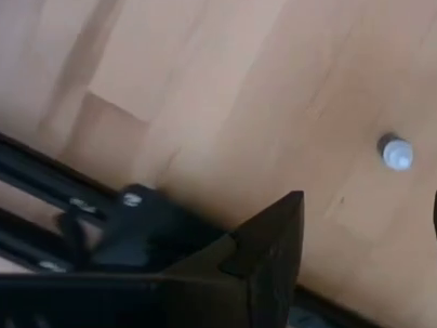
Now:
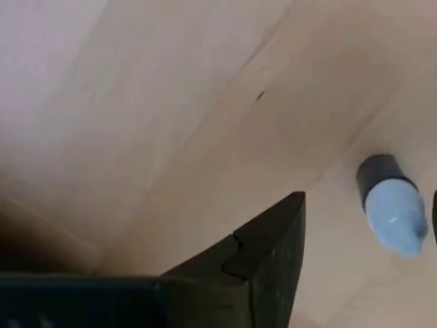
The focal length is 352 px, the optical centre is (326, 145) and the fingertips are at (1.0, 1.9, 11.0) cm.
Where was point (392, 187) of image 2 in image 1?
[396, 145]
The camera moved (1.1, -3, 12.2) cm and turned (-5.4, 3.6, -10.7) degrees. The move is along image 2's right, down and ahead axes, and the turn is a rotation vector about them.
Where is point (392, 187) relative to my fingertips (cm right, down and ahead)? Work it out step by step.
Same point in image 1: (396, 145)
Lens distortion: small
Corrected for the turn = (396, 145) rotated by (5.4, -3.6, 10.7) degrees = (375, 123)
Shift in y = 123 - 187 = -64 px
Pixels from centre = 123 - 145 = -22 px
Depth = (focal length * move down - pixels from centre * move ahead) / shift = (352 * (-3) - (-22) * 12.2) / (-64) = (-1056 - (-268.4)) / (-64) = -787.6 / (-64) = 12.3 cm
Right of the camera = (x - centre x) * depth / focal length = (392 - 326) * 12.3 / 352 = 2.3 cm
Down from the camera = (y - centre y) * depth / focal length = (187 - 145) * 12.3 / 352 = 1.5 cm
From the fingertips = (right, down, depth) - fingertips = (2.3, 1.5, 12.3) - (1.0, 1.9, 11.0) = (1.3, -0.4, 1.3) cm
Would the fingertips close on that exact spot? no
